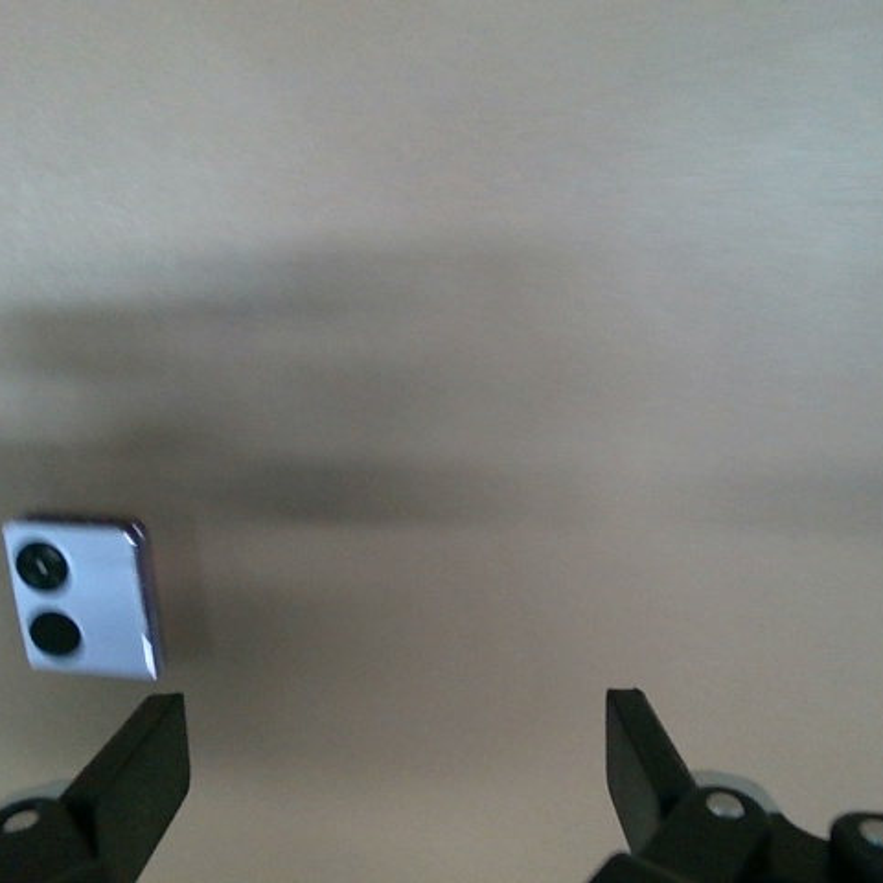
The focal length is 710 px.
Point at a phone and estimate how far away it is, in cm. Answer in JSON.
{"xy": [80, 598], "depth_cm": 37.0}
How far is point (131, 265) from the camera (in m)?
0.331
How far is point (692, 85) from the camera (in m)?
0.273
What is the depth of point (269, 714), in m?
0.391
